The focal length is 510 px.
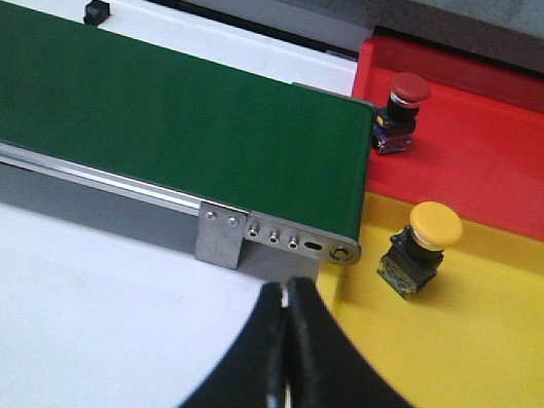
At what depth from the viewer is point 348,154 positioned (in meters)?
0.39

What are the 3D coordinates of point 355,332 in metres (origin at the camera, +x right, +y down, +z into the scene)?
(0.061, 0.094, 0.376)

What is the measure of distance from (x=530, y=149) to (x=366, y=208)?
23.5 centimetres

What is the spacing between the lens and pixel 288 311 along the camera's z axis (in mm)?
97

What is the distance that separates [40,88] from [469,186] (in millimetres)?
388

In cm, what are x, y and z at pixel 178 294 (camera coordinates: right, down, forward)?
(-6.8, 6.5, 37.3)

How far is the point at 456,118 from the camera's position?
1.834ft

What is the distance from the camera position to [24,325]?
0.34 meters

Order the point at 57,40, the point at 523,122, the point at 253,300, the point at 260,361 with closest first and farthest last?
the point at 260,361, the point at 253,300, the point at 57,40, the point at 523,122

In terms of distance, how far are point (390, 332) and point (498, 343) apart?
8.5 centimetres

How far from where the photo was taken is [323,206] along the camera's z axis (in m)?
0.36

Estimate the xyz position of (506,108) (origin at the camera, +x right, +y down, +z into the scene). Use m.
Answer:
(0.274, -0.112, 0.585)

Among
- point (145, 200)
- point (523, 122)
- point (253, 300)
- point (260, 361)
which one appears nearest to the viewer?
point (260, 361)

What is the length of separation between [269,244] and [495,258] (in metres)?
0.21

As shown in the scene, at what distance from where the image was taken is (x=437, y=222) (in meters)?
0.35

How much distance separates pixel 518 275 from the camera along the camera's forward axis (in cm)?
43.2

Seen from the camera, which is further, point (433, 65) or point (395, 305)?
point (433, 65)

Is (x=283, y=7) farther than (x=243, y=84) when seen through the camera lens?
Yes

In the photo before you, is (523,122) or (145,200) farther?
(523,122)

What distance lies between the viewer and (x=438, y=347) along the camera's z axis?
37.8 cm

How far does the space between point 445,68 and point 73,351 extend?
18.89 inches

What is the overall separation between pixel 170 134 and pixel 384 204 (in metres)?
0.19

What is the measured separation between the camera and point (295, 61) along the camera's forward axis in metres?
0.58
